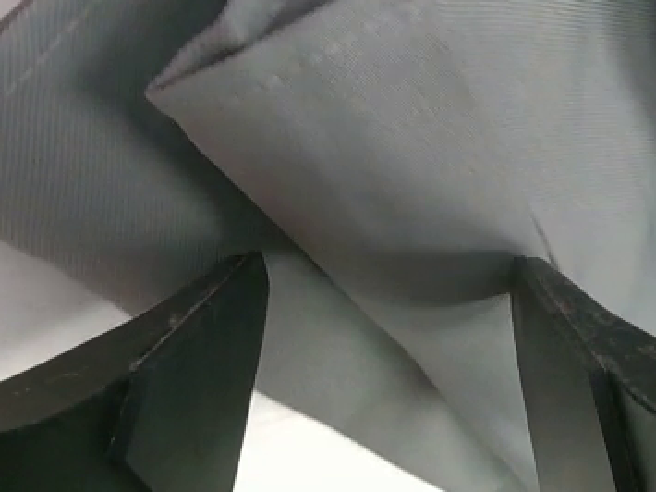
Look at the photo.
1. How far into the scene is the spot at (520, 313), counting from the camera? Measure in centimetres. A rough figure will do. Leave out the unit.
14
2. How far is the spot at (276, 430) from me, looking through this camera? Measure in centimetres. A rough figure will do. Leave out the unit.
18
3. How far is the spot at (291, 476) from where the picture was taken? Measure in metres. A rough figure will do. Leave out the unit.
0.19
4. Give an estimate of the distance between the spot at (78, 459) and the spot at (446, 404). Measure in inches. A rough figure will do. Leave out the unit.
5
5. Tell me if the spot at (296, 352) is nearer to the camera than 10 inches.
yep
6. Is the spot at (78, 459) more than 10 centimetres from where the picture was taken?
nope
